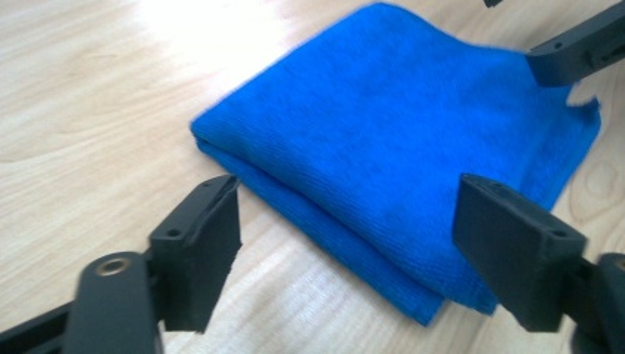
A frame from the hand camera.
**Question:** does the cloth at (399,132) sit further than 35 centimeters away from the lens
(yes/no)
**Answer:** no

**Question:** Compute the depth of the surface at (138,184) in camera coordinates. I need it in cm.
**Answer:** The surface at (138,184) sits about 16.2 centimeters away.

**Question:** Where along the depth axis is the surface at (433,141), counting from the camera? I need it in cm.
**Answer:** The depth is 15.7 centimeters.

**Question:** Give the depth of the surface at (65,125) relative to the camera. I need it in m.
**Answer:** Roughly 0.187 meters.

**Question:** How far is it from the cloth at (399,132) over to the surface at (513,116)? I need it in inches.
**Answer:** I'd say 2.5 inches.

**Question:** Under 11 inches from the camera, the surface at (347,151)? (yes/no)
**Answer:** yes

